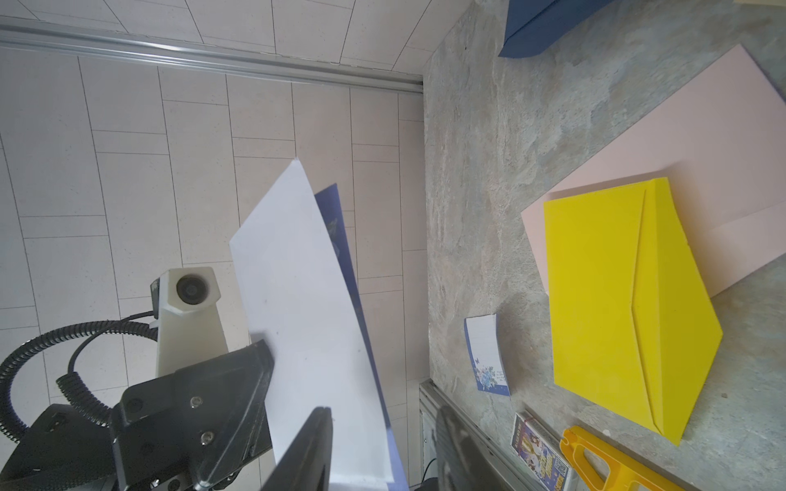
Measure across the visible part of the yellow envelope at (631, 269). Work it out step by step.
True span: about 22.1 cm
Opposite edges: (626, 185), (643, 425)
Span in pixels = sqrt((643 - 626)^2 + (425 - 185)^2) = 241 px
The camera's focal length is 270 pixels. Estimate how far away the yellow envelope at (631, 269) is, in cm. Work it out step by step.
Distance = focal length * true span / span in pixels = 270 * 22.1 / 241 = 24.8 cm
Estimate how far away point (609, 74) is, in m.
0.281
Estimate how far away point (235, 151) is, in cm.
61.0
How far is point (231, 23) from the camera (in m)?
0.493
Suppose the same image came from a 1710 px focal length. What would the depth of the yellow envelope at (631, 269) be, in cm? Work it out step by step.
Distance = focal length * true span / span in pixels = 1710 * 22.1 / 241 = 156.8 cm
